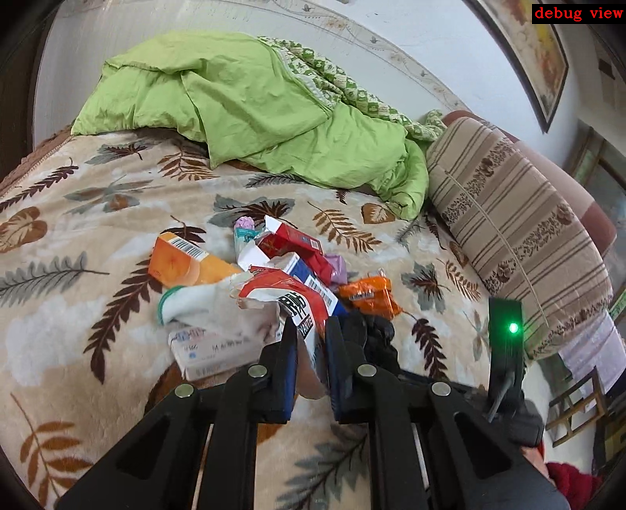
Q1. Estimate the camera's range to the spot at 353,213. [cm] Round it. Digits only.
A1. 56

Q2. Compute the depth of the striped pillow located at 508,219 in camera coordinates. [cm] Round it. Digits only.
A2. 50

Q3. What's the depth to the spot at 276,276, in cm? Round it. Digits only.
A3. 15

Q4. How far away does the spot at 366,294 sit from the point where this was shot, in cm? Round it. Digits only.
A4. 30

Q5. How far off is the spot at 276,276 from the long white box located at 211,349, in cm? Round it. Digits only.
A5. 9

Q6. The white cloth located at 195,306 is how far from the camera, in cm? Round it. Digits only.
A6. 18

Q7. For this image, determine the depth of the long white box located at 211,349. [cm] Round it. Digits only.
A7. 18

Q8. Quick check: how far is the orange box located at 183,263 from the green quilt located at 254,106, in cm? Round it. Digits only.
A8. 41

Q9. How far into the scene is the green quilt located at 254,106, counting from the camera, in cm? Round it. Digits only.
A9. 44

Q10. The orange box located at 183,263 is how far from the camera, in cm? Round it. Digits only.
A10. 22

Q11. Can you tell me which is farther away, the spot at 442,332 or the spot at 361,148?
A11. spot at 361,148

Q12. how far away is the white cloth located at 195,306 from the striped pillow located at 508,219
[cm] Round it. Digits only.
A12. 74

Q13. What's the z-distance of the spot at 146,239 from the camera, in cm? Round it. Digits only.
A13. 25

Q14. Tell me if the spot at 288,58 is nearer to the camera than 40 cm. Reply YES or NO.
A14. NO

